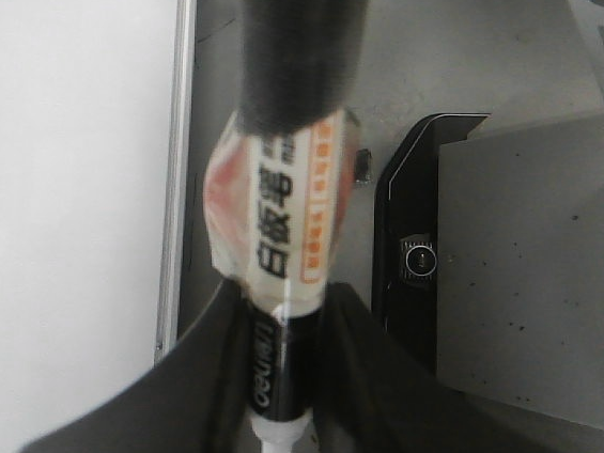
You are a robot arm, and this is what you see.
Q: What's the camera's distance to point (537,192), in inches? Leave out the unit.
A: 23.4
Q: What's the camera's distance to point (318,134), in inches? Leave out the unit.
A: 3.4
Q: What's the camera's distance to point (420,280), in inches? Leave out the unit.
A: 34.0
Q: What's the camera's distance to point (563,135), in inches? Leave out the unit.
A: 21.9
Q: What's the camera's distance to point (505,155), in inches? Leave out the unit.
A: 26.0
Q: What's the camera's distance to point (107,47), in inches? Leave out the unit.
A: 13.0
